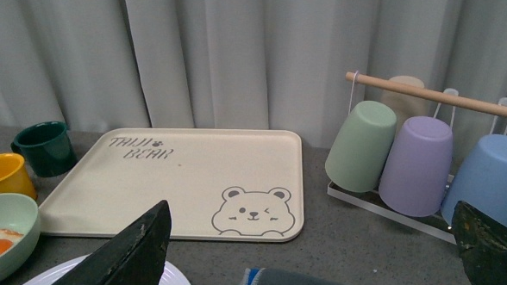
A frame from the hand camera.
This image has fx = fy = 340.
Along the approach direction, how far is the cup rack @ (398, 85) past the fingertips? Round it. Along where the gripper points, the separation between its tips and the cup rack @ (398, 85) is 14 in.
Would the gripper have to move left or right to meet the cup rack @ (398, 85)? To reach the cup rack @ (398, 85), the hand has to go right.
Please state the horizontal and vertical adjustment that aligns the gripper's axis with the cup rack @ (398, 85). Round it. The in-plane displacement from the gripper axis to the cup rack @ (398, 85) amounts to 6 in to the right and 4 in down.
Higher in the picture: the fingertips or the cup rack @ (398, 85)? The cup rack @ (398, 85) is higher in the picture.
